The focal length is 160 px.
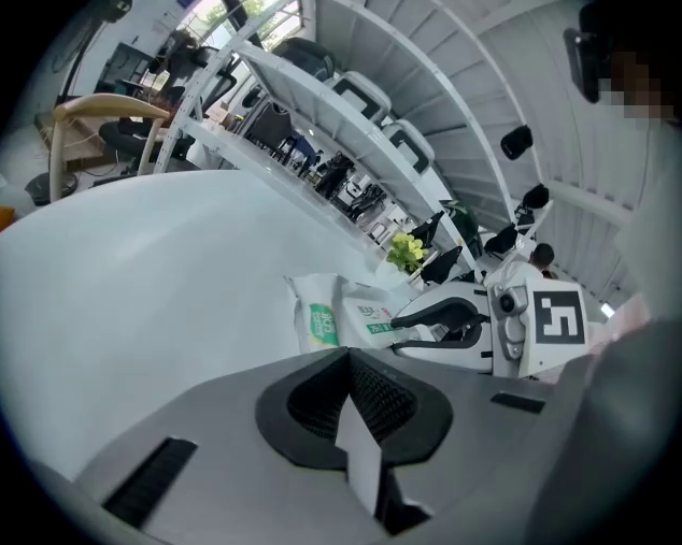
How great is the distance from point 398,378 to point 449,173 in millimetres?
1456

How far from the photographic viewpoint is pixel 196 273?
0.106 m

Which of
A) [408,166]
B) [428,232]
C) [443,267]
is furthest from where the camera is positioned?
[443,267]

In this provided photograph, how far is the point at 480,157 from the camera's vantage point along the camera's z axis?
573 mm

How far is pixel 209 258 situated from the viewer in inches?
4.91

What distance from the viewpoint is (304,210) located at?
23.89 inches

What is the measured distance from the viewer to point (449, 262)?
2.428 ft

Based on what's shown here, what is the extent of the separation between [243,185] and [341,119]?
21.06 inches

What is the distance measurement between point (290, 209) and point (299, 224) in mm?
77

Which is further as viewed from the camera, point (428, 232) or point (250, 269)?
point (428, 232)

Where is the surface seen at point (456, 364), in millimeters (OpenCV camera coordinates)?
(111, 90, 124)

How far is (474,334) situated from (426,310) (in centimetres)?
5.7

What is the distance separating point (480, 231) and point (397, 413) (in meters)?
1.714

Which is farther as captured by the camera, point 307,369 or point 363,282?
point 363,282

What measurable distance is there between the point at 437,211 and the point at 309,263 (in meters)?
0.683

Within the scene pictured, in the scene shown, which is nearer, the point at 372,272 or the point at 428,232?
the point at 372,272

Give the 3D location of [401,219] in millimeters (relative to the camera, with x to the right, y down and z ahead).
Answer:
(1628, -1420, 4075)

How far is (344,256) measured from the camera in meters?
0.411

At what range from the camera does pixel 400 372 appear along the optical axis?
0.234 feet

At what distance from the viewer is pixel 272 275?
173 millimetres

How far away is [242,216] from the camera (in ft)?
0.703

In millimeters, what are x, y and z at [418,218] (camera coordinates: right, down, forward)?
(573, -397, 1090)

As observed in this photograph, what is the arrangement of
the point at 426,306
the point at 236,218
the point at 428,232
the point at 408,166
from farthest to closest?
the point at 428,232
the point at 408,166
the point at 236,218
the point at 426,306
